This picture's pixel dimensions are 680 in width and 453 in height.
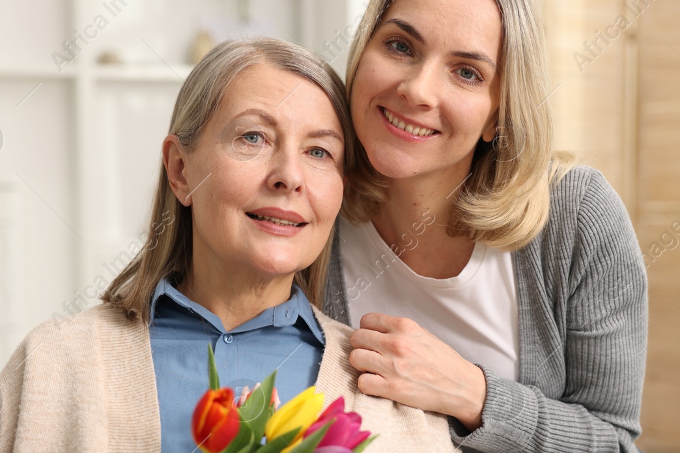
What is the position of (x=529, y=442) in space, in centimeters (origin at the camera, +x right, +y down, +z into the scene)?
(31, 35, 145)

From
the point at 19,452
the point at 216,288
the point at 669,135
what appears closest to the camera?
the point at 19,452

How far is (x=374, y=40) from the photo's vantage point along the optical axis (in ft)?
5.21

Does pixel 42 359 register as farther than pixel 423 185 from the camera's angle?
No

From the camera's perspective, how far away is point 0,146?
4.38m

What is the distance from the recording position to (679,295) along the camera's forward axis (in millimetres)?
4203

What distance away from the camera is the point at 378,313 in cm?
154

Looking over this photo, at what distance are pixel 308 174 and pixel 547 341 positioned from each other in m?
0.55

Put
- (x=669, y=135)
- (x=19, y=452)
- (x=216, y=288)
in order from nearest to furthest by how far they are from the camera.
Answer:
(x=19, y=452), (x=216, y=288), (x=669, y=135)

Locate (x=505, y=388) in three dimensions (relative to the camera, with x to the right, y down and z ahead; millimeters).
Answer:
(270, 264, 1457)

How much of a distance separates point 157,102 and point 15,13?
0.76 metres

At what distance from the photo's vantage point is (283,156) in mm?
1365

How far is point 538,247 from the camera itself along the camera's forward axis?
5.24ft

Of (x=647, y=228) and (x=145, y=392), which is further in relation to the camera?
(x=647, y=228)

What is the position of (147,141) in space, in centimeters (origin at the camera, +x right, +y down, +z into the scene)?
(-97, -43, 464)

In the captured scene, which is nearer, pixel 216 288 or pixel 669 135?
pixel 216 288

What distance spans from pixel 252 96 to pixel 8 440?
0.61 metres

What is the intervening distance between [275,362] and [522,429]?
413 millimetres

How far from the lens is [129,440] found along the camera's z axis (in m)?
1.23

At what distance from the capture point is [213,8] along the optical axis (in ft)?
15.2

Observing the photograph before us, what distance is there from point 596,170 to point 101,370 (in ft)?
3.12

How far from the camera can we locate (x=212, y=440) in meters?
0.91

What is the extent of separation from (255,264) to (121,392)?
0.27 metres
